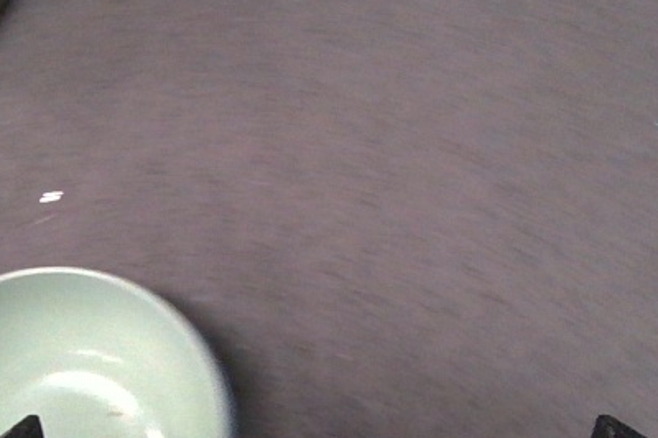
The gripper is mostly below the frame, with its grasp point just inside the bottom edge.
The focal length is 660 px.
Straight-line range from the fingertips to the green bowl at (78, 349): 21.9 centimetres.
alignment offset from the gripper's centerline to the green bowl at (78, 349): 8.7 centimetres to the left and 10.7 centimetres down.
